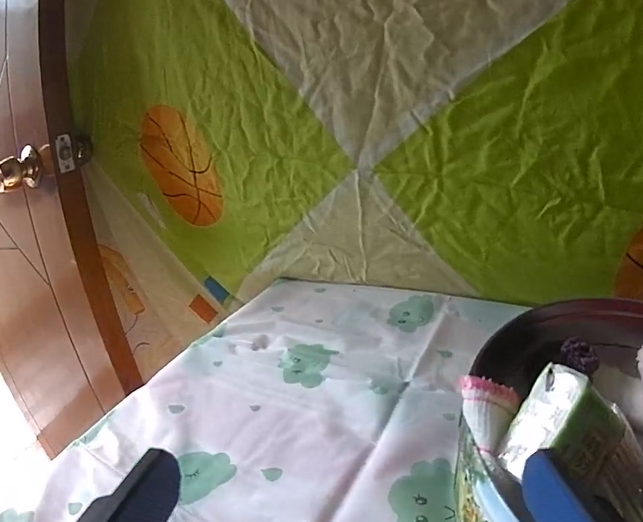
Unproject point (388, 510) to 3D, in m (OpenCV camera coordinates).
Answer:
(0.035, 0.133, 0.193)

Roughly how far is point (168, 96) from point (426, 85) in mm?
298

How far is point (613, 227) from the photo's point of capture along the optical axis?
28.9 centimetres

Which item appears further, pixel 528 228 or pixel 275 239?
pixel 275 239

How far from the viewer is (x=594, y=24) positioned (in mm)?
235

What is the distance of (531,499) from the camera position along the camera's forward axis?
0.089 meters

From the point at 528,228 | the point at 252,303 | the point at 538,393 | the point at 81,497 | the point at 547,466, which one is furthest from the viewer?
the point at 252,303

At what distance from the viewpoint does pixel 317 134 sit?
38.5cm

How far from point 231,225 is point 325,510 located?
37.0 centimetres

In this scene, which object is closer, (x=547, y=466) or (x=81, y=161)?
(x=547, y=466)

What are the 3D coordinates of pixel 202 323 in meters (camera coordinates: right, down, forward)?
(-0.182, 0.090, 0.610)

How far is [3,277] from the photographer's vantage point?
0.677 m

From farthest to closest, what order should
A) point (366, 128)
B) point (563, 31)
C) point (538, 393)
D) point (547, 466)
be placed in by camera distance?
point (366, 128)
point (563, 31)
point (538, 393)
point (547, 466)

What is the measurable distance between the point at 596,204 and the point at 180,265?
530 millimetres

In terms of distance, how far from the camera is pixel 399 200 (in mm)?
377

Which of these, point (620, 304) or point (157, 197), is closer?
point (620, 304)

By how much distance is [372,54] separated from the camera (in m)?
0.330

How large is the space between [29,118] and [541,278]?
671 mm

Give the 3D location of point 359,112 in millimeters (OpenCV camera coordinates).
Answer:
(32, -134, 356)

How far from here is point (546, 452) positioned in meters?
0.092

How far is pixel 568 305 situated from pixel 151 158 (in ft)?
1.658

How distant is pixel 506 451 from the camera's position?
0.473 ft

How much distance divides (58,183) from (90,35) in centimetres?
21.8
